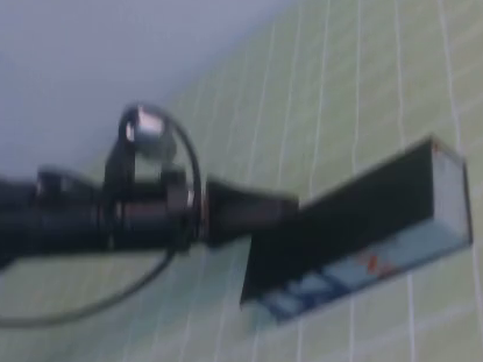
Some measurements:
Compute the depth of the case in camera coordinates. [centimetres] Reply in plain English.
The case lies at roughly 44.8 centimetres from the camera.
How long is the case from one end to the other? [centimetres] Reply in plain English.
Measured end to end, the case is approximately 17.5 centimetres.
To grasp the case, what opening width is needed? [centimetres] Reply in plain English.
The case is roughly 7.2 centimetres across.
